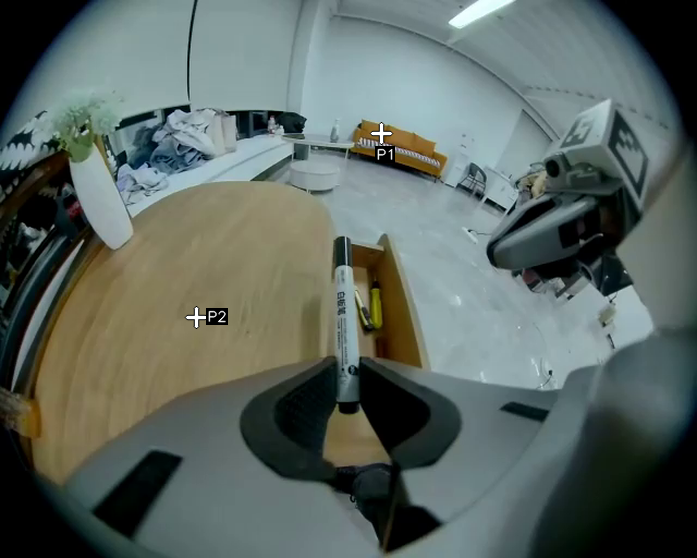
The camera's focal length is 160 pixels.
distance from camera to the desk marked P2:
130 mm
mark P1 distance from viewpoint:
2368 mm
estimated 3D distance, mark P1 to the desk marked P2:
3541 mm
